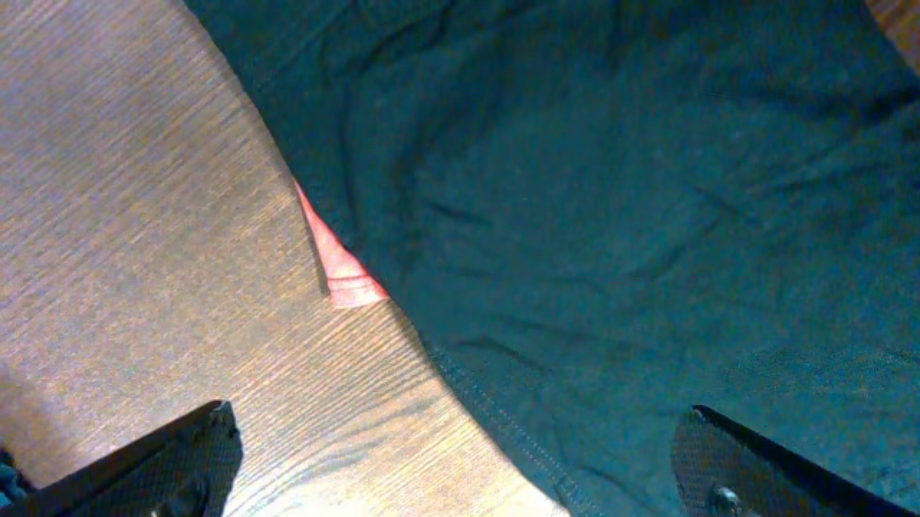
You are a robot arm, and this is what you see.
The garment near (x=608, y=174) — how far ahead of the fingertips along the approach axis in centimeters? Format: JSON
Answer:
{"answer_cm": 15.9}
Does the garment near (x=608, y=174) sit on the left-hand side of the gripper in this picture? Format: JSON
Answer:
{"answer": false}
